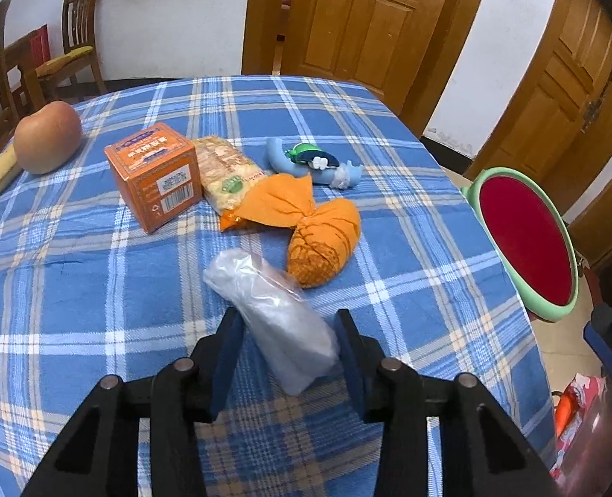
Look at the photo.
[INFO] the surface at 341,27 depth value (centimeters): 105
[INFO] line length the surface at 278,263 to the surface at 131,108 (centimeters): 26
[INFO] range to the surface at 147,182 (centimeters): 12
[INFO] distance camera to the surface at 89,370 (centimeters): 9
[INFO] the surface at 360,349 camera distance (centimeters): 9
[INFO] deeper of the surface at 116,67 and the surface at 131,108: surface at 116,67
